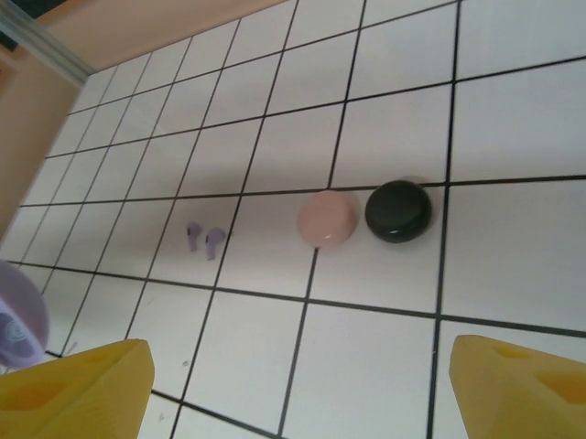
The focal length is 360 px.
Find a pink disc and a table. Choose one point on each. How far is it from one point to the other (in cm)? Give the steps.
Pink disc: at (327, 218), depth ≈ 28.9 cm
Table: at (385, 82), depth ≈ 34.5 cm
Gap in the image plane ≈ 14.4 cm
Depth gap = 34.5 − 28.9 = 5.6 cm
Straight-line distance = √(gap in the image plane² + depth gap²) = √(14.4² + 5.6²) = 15.5 cm
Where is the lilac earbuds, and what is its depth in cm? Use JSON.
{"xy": [215, 241], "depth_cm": 35.9}
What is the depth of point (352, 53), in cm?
38.3
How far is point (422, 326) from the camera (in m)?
0.241
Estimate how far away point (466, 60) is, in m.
0.311
